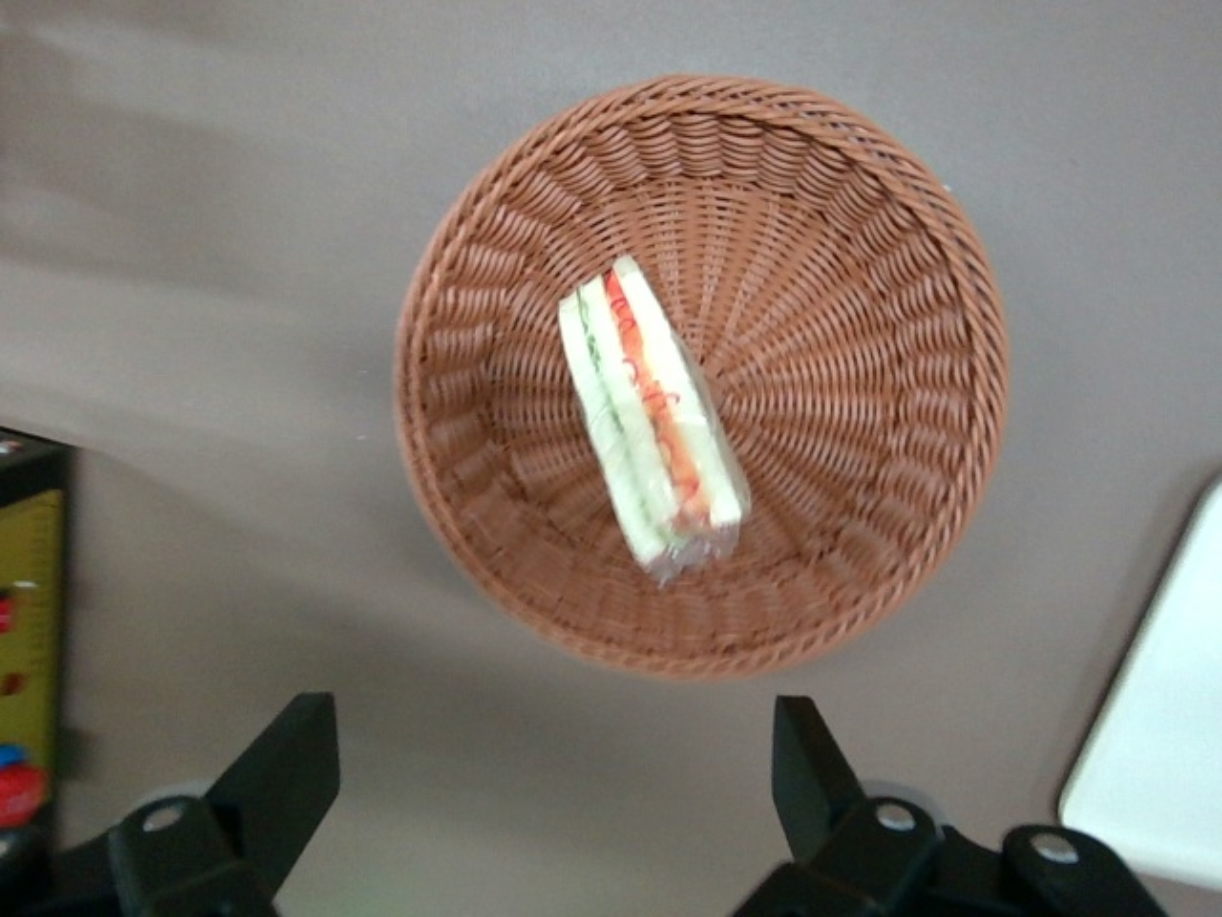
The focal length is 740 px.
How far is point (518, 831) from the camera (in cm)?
50.0
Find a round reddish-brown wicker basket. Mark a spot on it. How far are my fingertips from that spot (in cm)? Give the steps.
Where the fingertips would meet: at (561, 706), depth: about 16.3 cm
Round reddish-brown wicker basket: at (869, 287), depth: about 37.4 cm
Forward = object depth - fingertip depth = 37.4 - 16.3 = 21.1 cm
Right of the fingertips: about 14.1 cm
Down from the fingertips: about -14.4 cm
Straight-line distance = sqrt(forward^2 + right^2 + down^2) = sqrt(21.1^2 + 14.1^2 + (-14.4)^2) = 29.2 cm
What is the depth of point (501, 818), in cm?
49.8
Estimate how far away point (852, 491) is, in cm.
40.4
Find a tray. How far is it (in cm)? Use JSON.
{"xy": [1167, 726], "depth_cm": 44.5}
